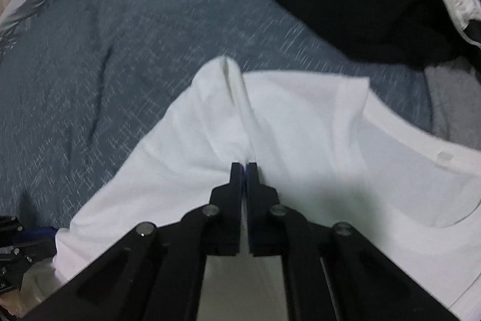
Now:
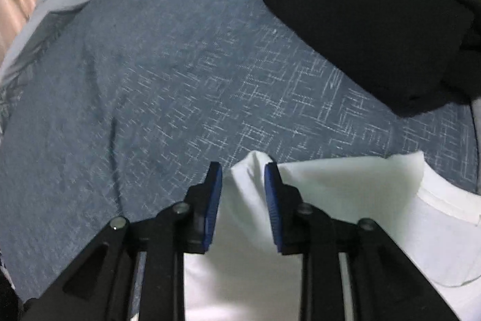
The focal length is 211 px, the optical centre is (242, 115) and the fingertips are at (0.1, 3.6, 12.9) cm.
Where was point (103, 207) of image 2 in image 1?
[82, 113]
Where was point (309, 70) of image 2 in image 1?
[278, 21]
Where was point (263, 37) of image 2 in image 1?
out of view
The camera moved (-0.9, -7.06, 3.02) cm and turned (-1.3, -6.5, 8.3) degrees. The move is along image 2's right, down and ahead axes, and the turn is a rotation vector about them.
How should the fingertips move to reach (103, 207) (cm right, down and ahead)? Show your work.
Same point in image 1: (82, 113)
Lens distortion: too large to triangulate
Estimated depth ~ 15.5 cm
Right of the camera ~ -13.3 cm
Down from the camera ~ 8.8 cm
Offset = (right, down, depth) - fingertips = (-13.3, 8.8, 15.5) - (0.1, 3.6, 12.9) = (-13.4, 5.2, 2.6) cm
Between the fingers? no
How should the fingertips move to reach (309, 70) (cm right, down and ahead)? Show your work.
Same point in image 1: (278, 21)
Lens distortion: too large to triangulate
Estimated depth ~ 16.2 cm
Right of the camera ~ 5.4 cm
Down from the camera ~ -3.6 cm
Offset = (right, down, depth) - fingertips = (5.4, -3.6, 16.2) - (0.1, 3.6, 12.9) = (5.3, -7.2, 3.3) cm
Between the fingers? no
